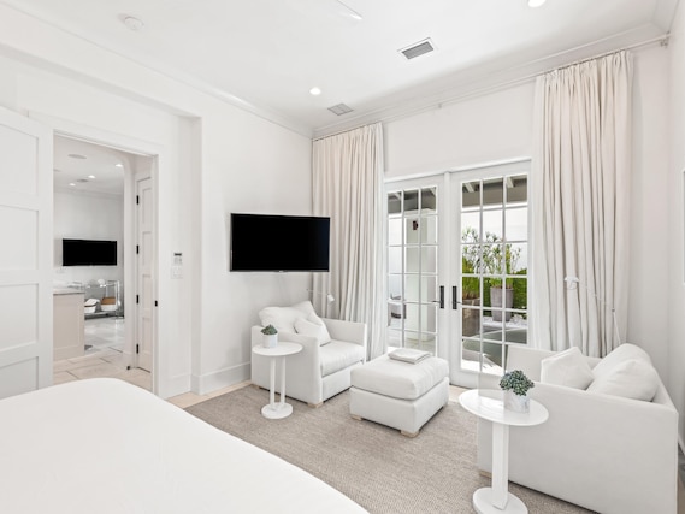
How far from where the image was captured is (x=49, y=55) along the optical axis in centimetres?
257

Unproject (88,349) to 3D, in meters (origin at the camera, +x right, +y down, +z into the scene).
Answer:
(-3.71, 1.35, 5.31)

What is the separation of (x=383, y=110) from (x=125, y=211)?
335cm

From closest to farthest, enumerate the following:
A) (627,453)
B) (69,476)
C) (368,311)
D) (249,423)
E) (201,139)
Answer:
(69,476) < (627,453) < (249,423) < (201,139) < (368,311)

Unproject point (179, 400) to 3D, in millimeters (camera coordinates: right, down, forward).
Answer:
(-1532, 1352, 3419)

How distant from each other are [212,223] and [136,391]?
2.23 meters

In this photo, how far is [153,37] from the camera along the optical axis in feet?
9.31

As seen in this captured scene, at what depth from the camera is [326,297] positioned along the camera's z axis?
4.55 meters

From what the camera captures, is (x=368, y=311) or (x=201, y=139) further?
(x=368, y=311)

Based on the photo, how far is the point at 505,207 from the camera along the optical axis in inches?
138

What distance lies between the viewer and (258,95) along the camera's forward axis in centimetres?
384

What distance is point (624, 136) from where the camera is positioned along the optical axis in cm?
272

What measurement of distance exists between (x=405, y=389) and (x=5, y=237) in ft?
9.24

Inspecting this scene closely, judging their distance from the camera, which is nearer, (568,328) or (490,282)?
(568,328)

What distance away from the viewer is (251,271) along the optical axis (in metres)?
3.78

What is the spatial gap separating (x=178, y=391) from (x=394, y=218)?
9.61ft

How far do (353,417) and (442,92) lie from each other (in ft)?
10.6

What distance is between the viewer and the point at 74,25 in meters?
2.65

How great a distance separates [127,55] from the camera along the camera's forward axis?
2.98 meters

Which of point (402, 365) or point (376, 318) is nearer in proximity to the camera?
point (402, 365)

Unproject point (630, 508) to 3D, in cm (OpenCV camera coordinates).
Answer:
(142, 124, 176)

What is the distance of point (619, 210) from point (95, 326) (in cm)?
844

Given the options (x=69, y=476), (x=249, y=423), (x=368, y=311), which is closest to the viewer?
(x=69, y=476)
